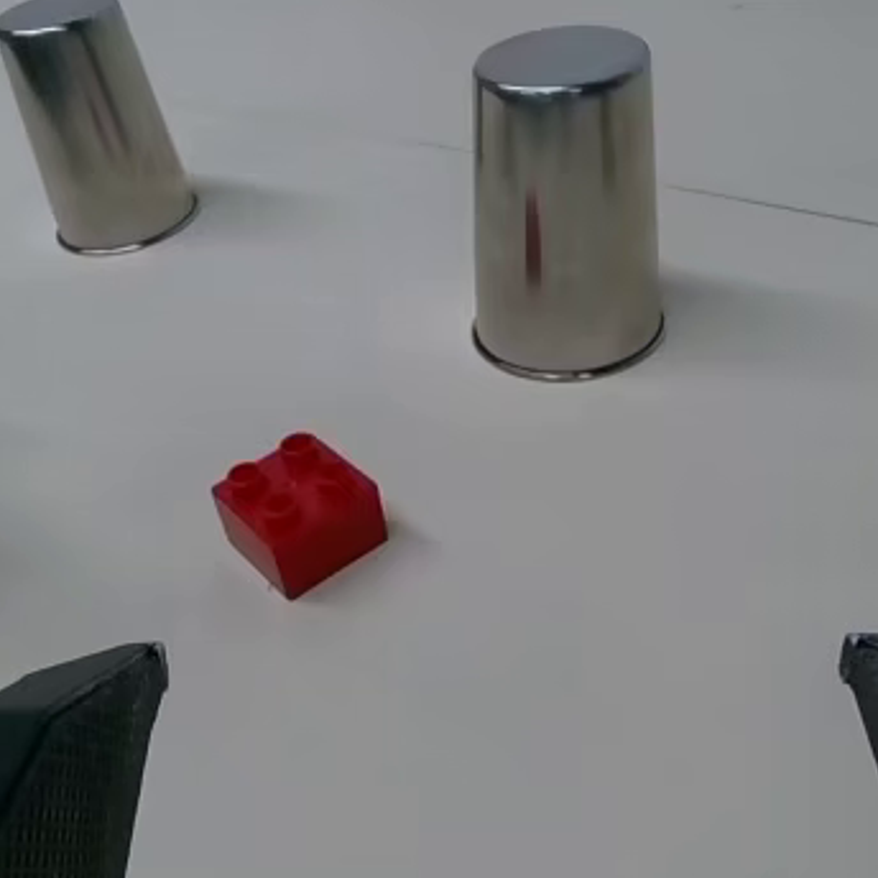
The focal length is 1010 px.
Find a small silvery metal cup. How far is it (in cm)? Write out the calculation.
Pixel: (103, 149)
Opposite edges: (31, 140), (153, 102)
Apparent size = √((153 - 31)² + (140 - 102)²) = 128 px
Actual size ≈ 4.5 cm
Distance = focal length × actual size / apparent size = 1010 × 4.5 / 128 = 35.5 cm
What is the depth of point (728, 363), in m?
0.271
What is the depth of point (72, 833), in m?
0.076
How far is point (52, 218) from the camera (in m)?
0.402
